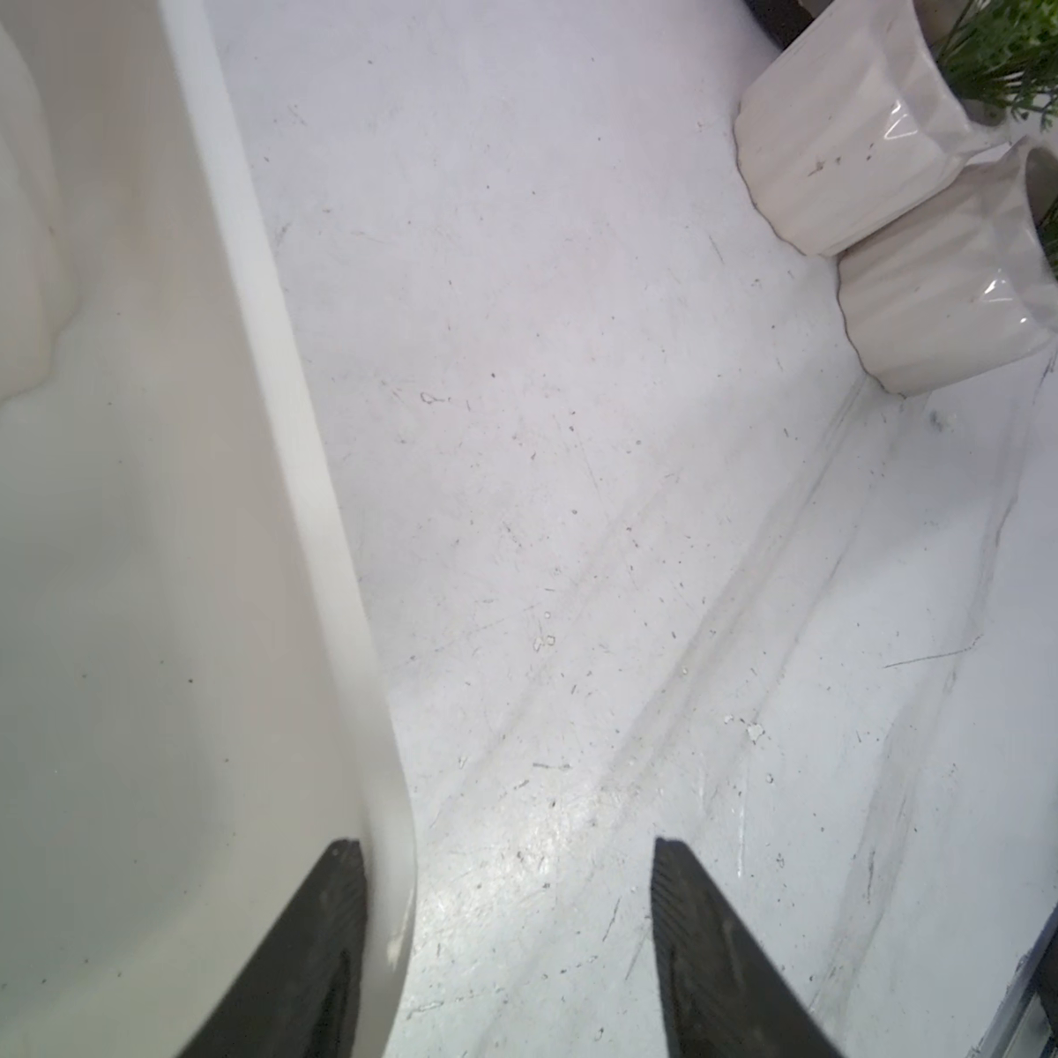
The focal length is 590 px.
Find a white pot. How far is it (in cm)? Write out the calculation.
Location: (853, 130)
Edge pixels: (791, 45), (909, 208)
Span in pixels = sqrt((909 - 791)^2 + (208 - 45)^2) = 201 px
Actual span: about 8.8 cm
Distance = focal length * actual span / span in pixels = 590 * 8.8 / 201 = 25.8 cm
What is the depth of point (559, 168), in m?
0.230
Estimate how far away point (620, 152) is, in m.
0.248
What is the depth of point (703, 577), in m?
0.238
